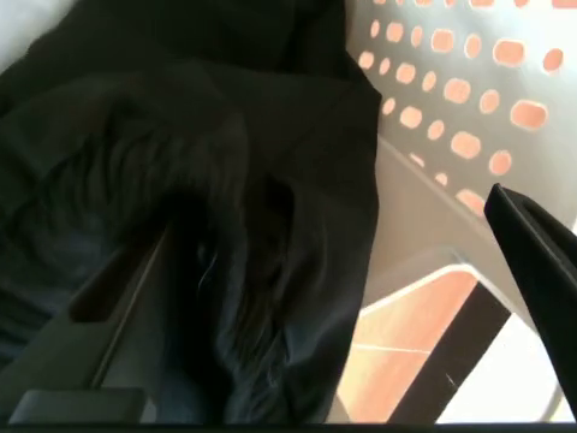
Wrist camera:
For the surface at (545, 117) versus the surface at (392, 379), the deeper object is the surface at (392, 379).
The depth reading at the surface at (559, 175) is 21.0 cm.
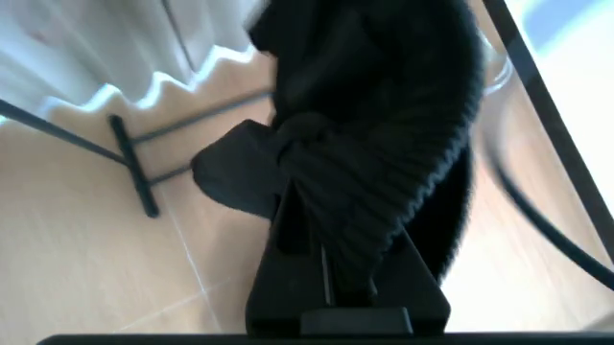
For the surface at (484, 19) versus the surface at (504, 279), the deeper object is the surface at (484, 19).
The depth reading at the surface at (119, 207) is 111.8 cm.
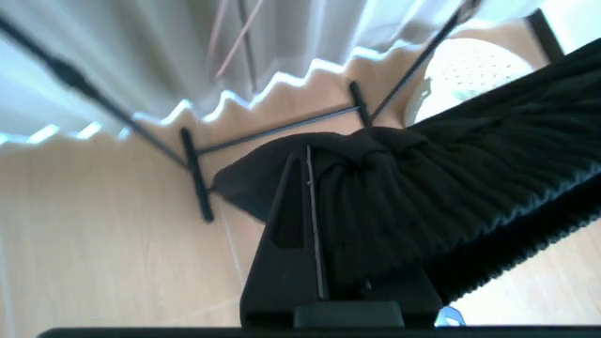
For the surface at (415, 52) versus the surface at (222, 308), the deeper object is the surface at (415, 52).
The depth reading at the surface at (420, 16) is 125.9 cm.
